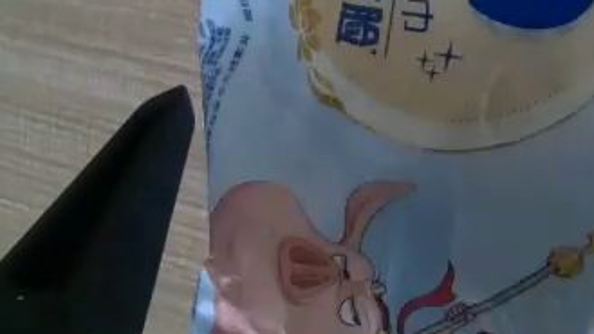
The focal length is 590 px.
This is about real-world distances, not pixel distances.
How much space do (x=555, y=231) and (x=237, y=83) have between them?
4.9cm

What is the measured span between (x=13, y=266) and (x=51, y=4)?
16.8cm

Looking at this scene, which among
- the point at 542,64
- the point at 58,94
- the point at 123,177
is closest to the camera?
the point at 542,64

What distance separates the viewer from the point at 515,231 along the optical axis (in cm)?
7.8

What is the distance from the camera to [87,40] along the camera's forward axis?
21.9 centimetres

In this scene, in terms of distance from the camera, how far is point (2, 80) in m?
0.24

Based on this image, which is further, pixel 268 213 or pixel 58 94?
pixel 58 94

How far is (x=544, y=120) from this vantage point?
7.4cm

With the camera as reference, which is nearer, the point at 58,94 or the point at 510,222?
the point at 510,222

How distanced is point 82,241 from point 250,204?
0.02m

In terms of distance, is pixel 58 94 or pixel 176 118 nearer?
pixel 176 118

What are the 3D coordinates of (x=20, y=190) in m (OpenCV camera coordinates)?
(-0.107, 0.009, 0.247)

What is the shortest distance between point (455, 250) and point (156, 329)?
7.07 inches

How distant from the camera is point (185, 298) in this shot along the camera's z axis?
228 mm

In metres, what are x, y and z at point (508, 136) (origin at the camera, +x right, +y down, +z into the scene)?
(0.028, -0.004, 0.075)

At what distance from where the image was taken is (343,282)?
85 millimetres

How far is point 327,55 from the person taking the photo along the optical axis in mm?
77

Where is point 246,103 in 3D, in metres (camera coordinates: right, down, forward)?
(-0.007, -0.009, 0.085)

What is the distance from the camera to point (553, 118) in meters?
0.07

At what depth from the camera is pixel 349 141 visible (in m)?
0.08

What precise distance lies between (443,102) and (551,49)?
1.5 centimetres

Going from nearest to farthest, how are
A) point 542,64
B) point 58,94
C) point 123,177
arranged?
point 542,64, point 123,177, point 58,94
